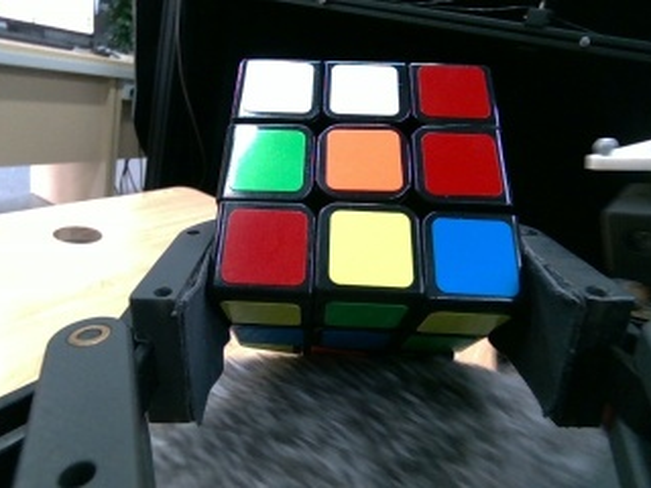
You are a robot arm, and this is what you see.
> depth of the surface at x=568, y=59
(in centimeters)
102.5 centimetres.
> Between the surface at x=300, y=277 and the surface at x=556, y=76, how far is it? (in centimeters)
117.4 centimetres.
> Camera distance of the surface at x=259, y=432? (in centimeters)
9.8 centimetres.
> Would you say the surface at x=220, y=82 or the surface at x=556, y=76 is farther from the camera?
The surface at x=220, y=82.
> From the camera, how far is the surface at x=281, y=297? (in centimeters)
8.2 centimetres.
